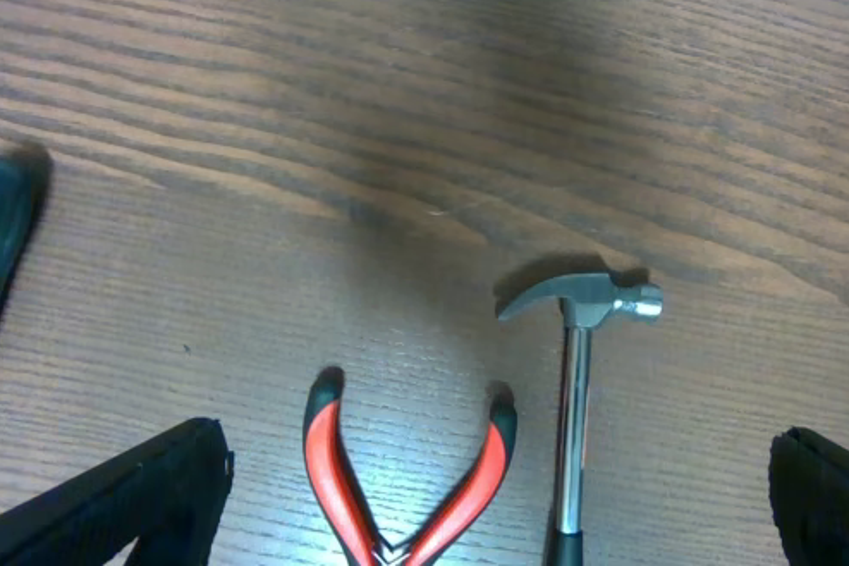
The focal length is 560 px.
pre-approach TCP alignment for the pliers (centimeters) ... 6.2 left, 9.8 down
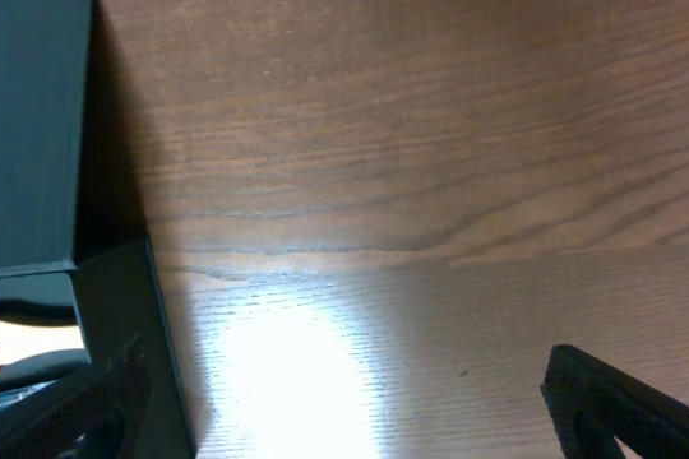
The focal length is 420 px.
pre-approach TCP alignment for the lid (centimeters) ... 20.6 left, 7.0 up
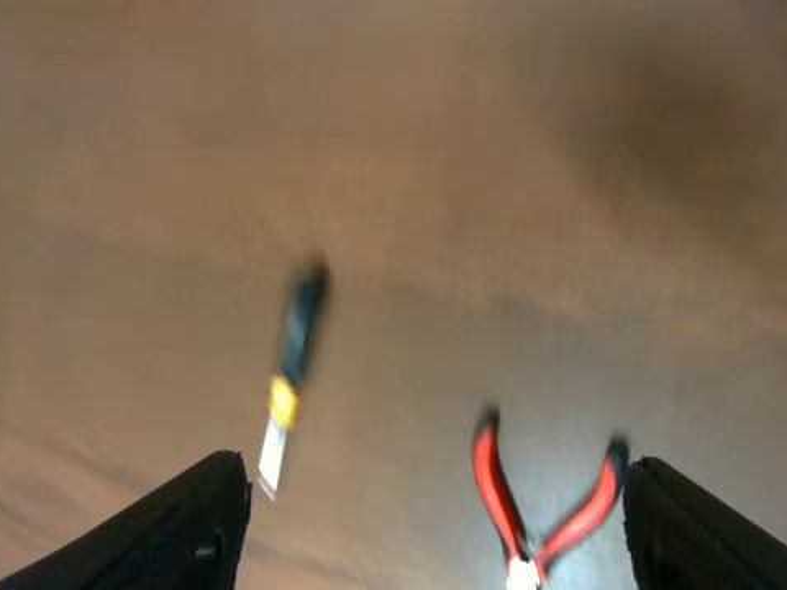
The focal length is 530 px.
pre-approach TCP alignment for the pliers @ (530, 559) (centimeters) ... 5.1 right, 18.5 down
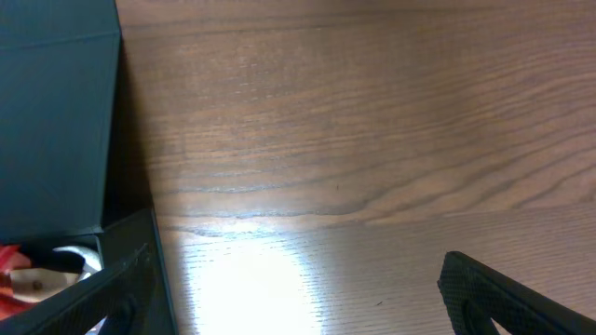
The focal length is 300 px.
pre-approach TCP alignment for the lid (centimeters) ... 22.1 left, 6.9 up
